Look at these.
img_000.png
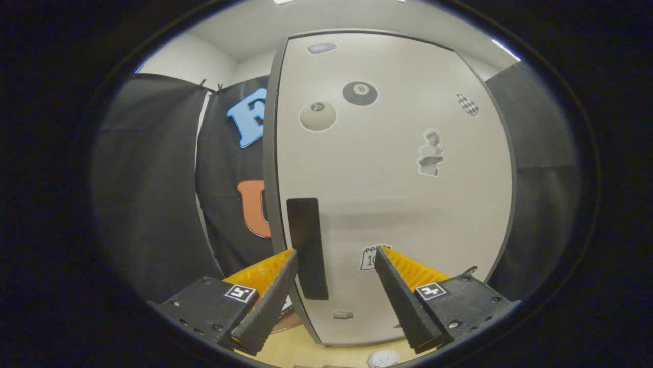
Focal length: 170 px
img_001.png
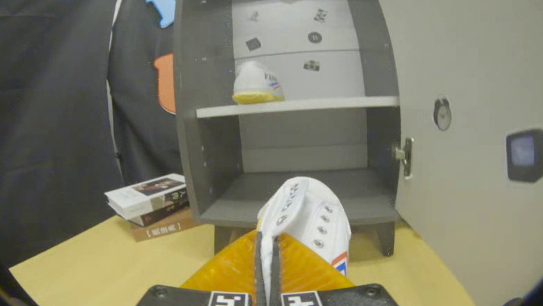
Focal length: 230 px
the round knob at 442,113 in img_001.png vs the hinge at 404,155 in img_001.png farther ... the hinge
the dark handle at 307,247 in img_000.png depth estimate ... 15.6 cm
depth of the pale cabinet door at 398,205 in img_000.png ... 16.9 cm
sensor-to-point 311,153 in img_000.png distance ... 17.2 cm
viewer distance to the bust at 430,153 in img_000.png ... 16.0 cm
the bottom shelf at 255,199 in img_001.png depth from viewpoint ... 40.8 cm
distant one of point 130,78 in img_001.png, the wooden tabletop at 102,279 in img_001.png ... point 130,78 in img_001.png
